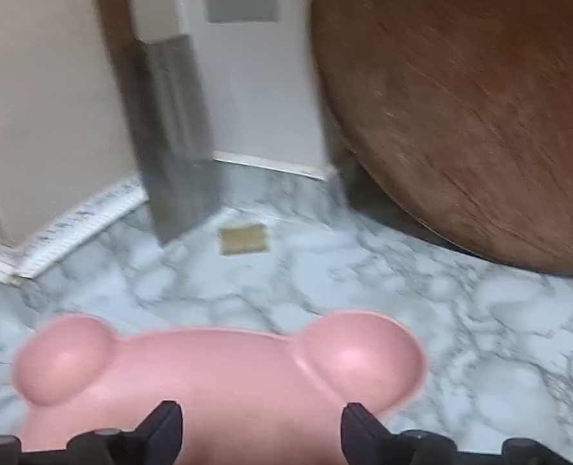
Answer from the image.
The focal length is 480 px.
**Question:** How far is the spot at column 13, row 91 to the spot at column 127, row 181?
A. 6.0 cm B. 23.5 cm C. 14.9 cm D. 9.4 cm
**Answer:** C

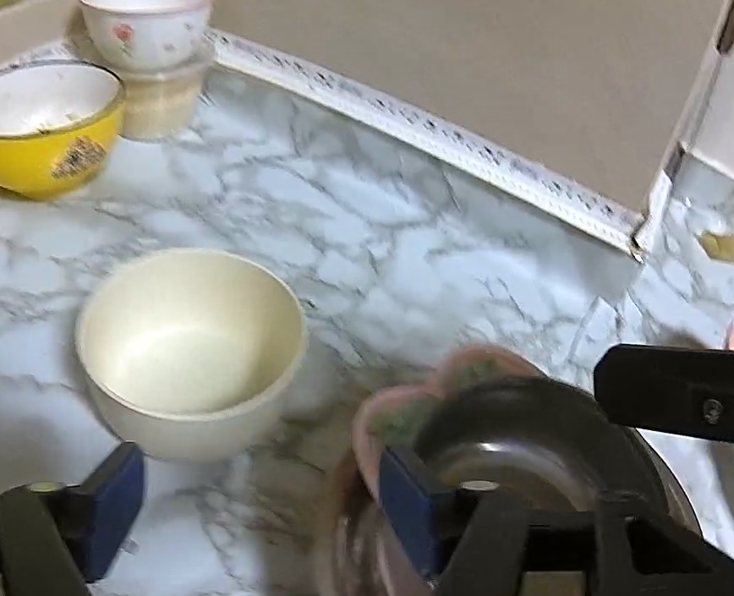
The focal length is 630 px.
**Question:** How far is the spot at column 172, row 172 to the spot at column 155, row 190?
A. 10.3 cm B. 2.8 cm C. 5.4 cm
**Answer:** B

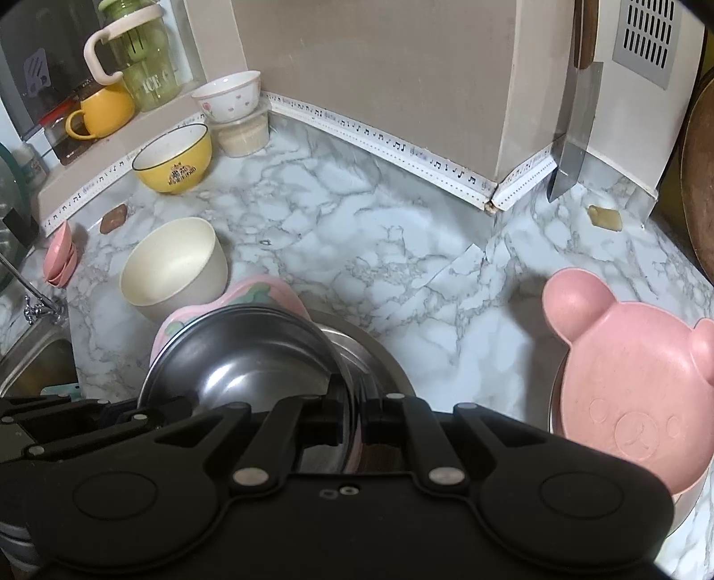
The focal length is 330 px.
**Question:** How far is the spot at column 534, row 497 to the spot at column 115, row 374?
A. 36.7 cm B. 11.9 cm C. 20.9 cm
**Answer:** A

